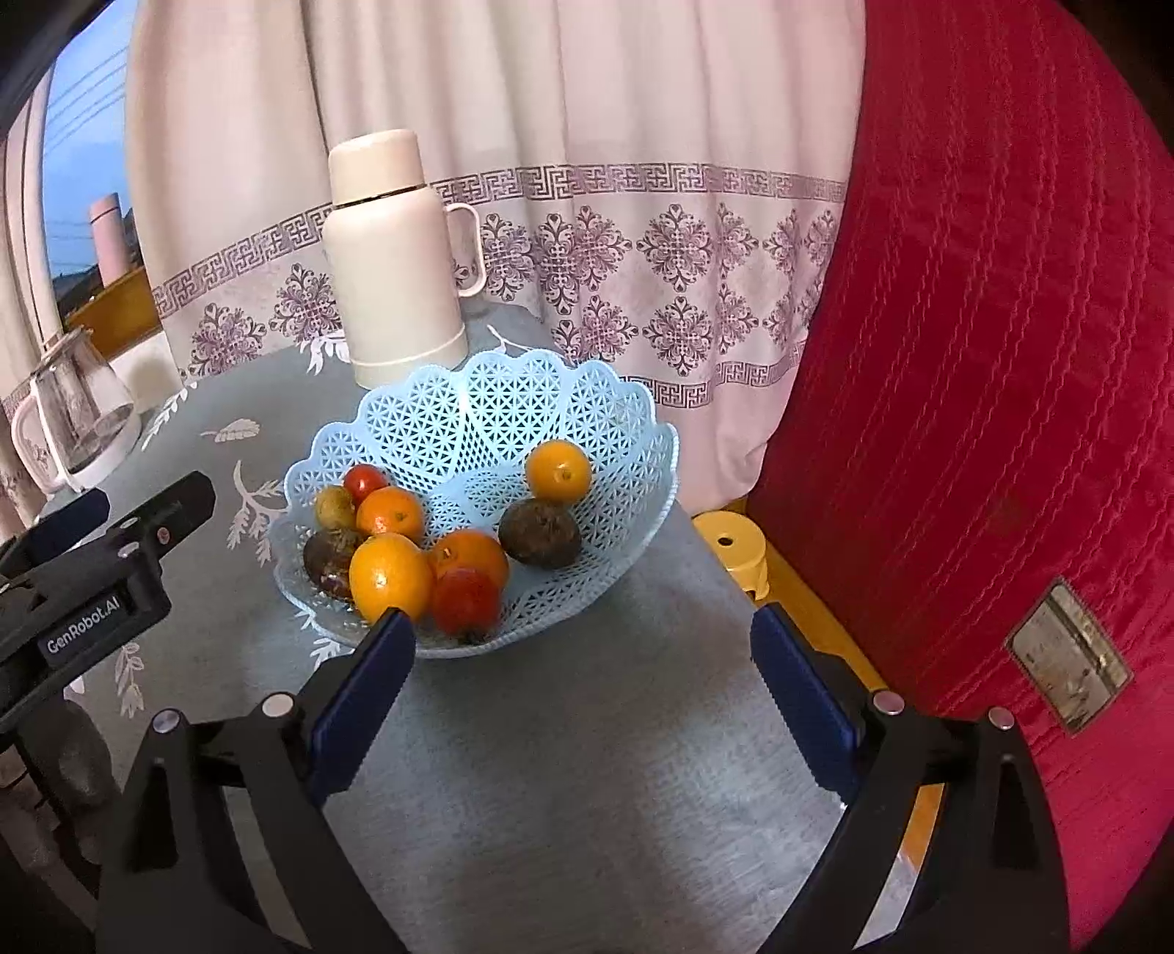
Across the image, toward the red tomato @ <467, 601>, which way does the red cushion @ <935, 379> need to go? Left or right?
Left

Is a gripper opening of 0.08 metres too small to fit around the dark brown fruit @ <540, 534>? Yes or no?
No

Relative to where the light blue lattice basket @ <454, 439> is, is the red tomato @ <467, 601> farther from the lens or closer to it?
Closer

Which side of the image would the red cushion @ <935, 379> move toward on its way to the dark brown fruit @ <540, 534>, the left or the right?
Left

